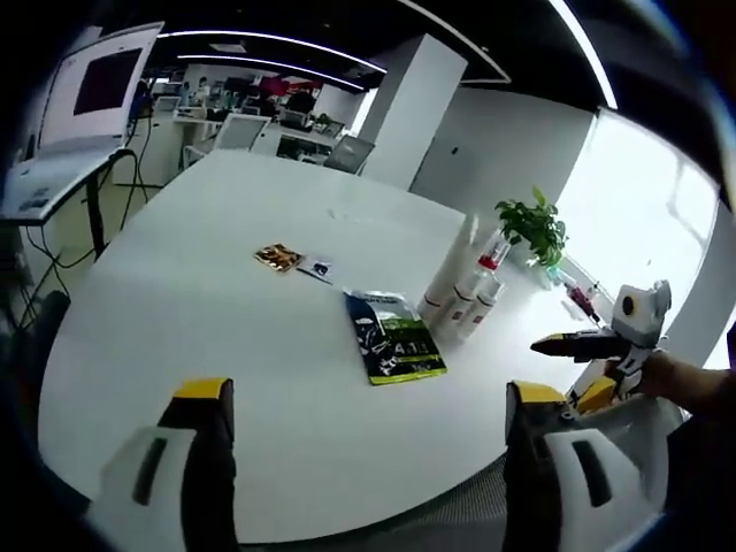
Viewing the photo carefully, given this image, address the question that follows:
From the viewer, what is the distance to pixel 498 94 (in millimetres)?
2408

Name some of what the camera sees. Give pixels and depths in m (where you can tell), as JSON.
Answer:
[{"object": "potted plant", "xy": [534, 230], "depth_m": 0.881}, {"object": "monitor", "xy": [104, 86]}, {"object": "white table", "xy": [207, 322], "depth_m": 0.221}, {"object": "green sachet", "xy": [393, 339], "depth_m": 0.312}]

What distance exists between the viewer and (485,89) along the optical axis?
2.579m

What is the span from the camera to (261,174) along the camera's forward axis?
674 mm

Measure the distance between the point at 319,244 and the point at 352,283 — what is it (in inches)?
4.54

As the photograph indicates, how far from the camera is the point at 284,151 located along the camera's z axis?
230.8cm

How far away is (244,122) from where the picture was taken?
4.130 ft

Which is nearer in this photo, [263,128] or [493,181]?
[263,128]

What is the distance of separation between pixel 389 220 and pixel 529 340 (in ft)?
1.686

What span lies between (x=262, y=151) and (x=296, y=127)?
109.5cm

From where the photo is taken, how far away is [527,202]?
7.370 ft

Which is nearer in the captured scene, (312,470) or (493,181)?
(312,470)

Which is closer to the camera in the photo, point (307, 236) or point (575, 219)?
point (307, 236)

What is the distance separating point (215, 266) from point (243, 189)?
0.342 meters

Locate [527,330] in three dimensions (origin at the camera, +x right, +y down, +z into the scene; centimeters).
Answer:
(37.7, 13.4, 49.4)

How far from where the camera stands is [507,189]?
8.045 ft

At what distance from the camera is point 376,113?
2.575 metres

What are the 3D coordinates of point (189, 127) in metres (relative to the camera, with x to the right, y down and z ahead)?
(-1.822, -1.476, 1.535)
